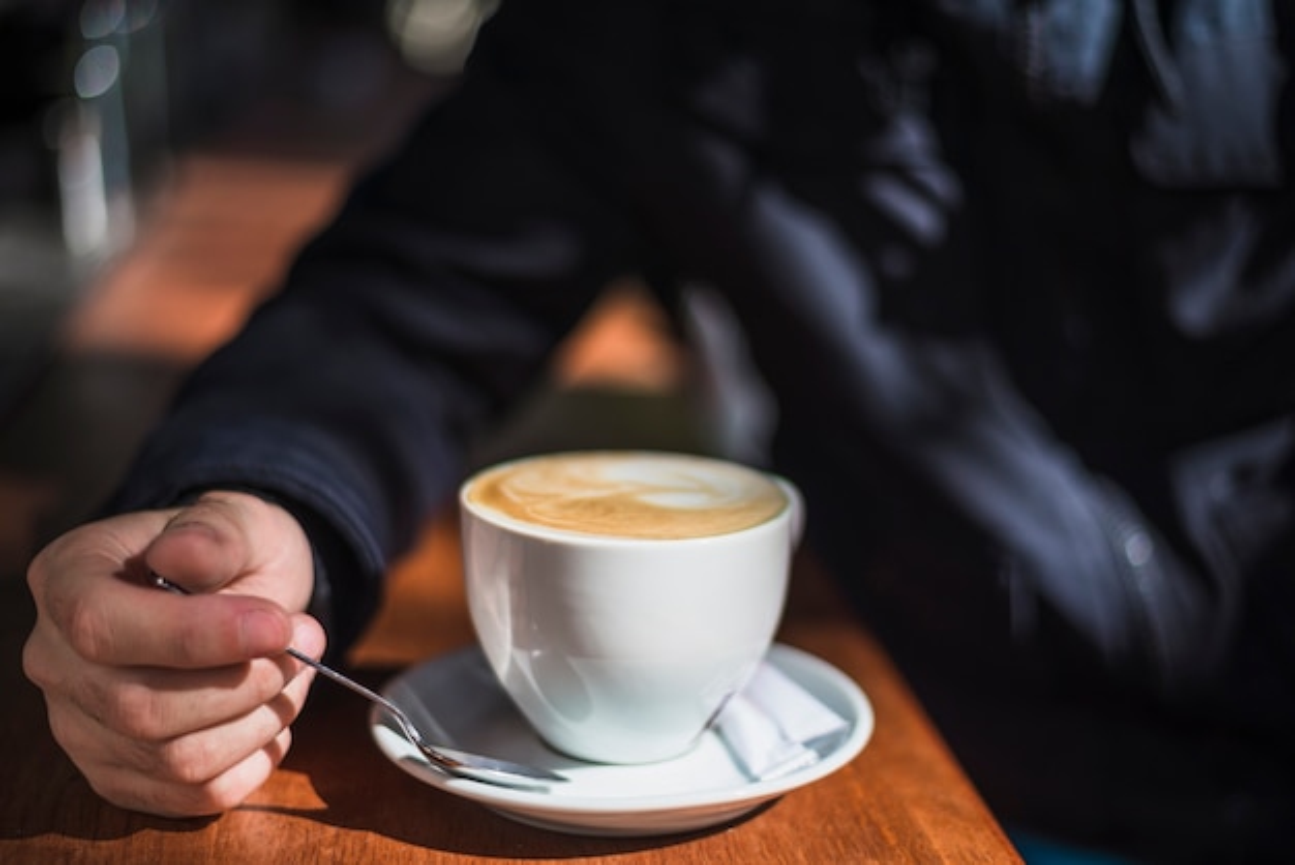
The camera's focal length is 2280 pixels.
quick q: the white saucer at pixel column 598, row 787 under 30 cm from the cam? No
Range to the metal teaspoon at pixel column 410, row 731? 70.3 cm
Distance, the white coffee cup at pixel column 625, row 592 to the white saucer at pixel column 598, row 787? 6.4 cm
